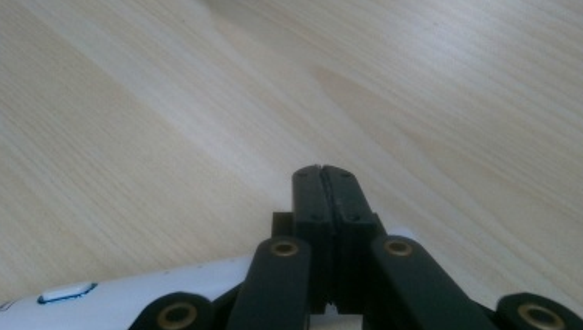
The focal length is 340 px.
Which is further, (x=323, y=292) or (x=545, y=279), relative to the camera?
(x=545, y=279)

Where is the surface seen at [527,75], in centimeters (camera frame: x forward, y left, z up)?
(16.8, -11.8, 4.5)

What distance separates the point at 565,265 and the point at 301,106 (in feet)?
0.408

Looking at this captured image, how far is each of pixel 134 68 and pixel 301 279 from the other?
0.141 metres

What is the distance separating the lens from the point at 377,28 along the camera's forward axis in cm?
17.7

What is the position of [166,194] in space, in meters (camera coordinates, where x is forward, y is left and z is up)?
(0.135, 0.050, -0.012)

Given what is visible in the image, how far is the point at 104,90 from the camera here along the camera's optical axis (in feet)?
0.505

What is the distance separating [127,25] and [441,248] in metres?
0.180

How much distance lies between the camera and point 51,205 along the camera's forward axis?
5.17 inches

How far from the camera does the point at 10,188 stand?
0.133 m

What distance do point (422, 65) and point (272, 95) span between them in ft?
0.251

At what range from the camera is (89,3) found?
17.5 cm

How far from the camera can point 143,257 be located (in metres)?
0.125

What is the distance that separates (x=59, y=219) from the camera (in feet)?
0.424

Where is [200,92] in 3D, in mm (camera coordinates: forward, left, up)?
(156, 42, 34)

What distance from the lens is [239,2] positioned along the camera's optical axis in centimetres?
18.0

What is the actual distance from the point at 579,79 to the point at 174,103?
198mm

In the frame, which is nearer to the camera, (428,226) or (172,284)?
(172,284)

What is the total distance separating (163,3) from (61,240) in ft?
0.415

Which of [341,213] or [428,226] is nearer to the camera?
[341,213]

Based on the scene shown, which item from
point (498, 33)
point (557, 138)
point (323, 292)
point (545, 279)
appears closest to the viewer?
point (323, 292)

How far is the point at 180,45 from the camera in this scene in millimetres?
167

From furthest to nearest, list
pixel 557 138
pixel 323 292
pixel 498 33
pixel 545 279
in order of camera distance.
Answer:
pixel 498 33 → pixel 557 138 → pixel 545 279 → pixel 323 292
